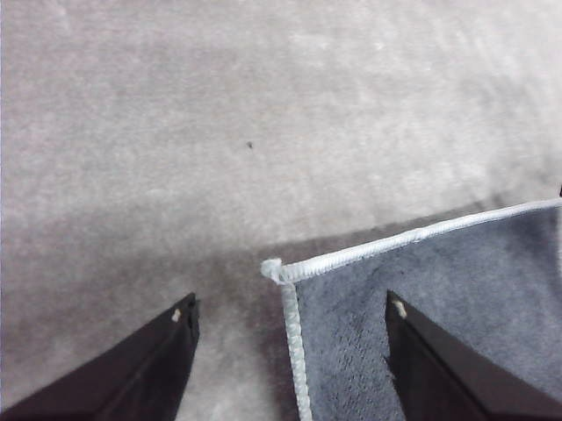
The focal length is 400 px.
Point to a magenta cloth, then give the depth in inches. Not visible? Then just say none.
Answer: none
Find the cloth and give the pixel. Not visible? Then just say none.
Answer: (439,299)
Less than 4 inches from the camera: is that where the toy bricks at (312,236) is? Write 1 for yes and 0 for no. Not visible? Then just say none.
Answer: none
